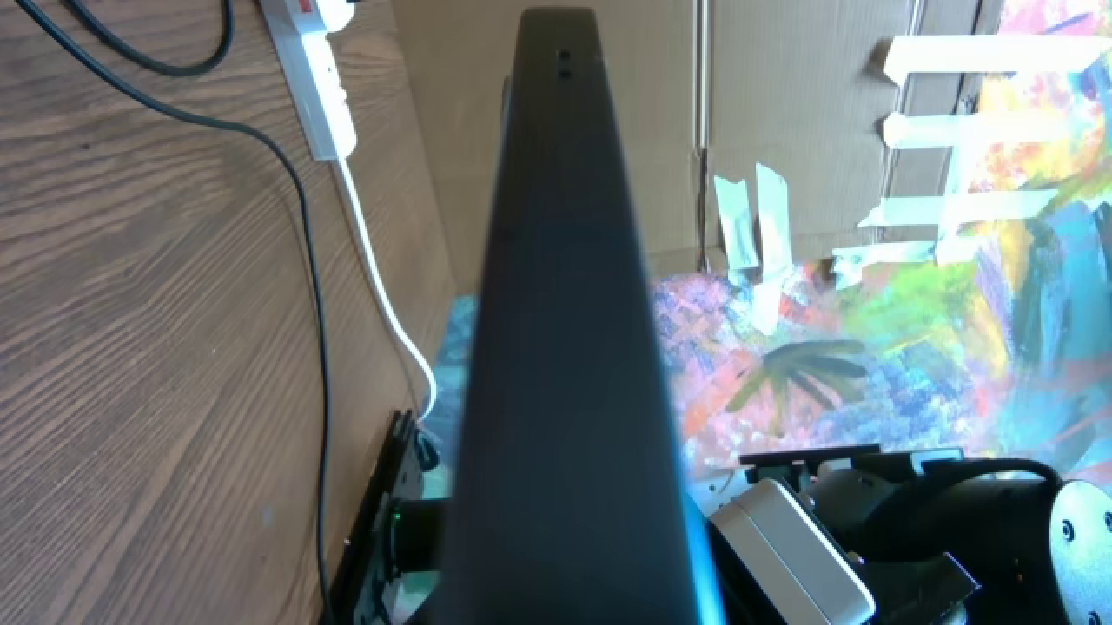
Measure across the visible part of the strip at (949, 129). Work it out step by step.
Real span ≈ 31.6 cm
Edges: (883, 131), (1069, 128)
Apparent span = √((1069 - 883)² + (131 - 128)²) = 186 px
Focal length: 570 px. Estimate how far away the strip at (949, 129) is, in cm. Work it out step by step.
Distance = focal length · real span / apparent span = 570 · 31.6 / 186 = 96.8 cm
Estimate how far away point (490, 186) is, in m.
0.935
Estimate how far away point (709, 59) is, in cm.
85.4
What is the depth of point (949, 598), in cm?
15.4
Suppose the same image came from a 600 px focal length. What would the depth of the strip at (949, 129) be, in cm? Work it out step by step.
Distance = focal length · real span / apparent span = 600 · 31.6 / 186 = 101.9 cm
